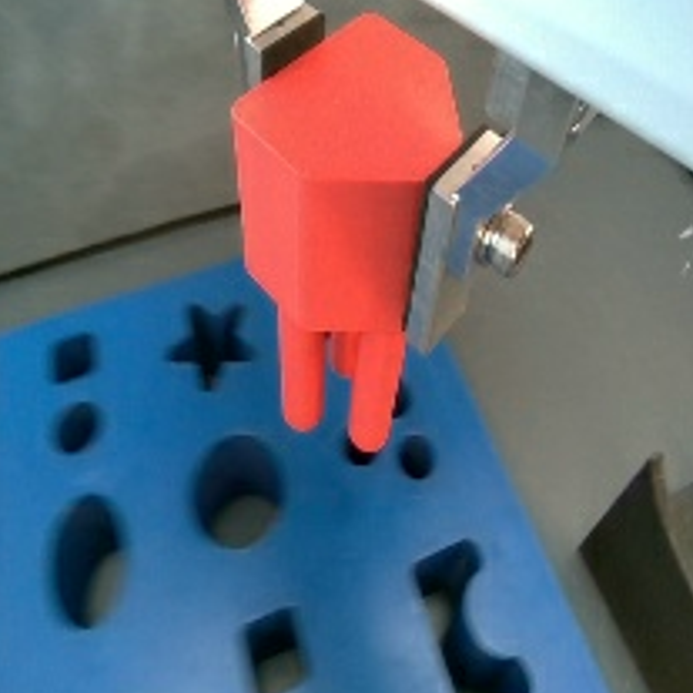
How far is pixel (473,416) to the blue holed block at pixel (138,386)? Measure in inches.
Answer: Roughly 6.5 inches
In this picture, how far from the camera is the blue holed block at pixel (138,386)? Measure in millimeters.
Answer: Roughly 254 millimeters
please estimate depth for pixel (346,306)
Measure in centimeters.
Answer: Roughly 14.1 centimeters
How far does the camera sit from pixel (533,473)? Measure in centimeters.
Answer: Roughly 30.2 centimeters
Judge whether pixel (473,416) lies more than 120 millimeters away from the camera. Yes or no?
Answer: Yes
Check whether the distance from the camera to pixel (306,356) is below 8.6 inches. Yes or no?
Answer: Yes
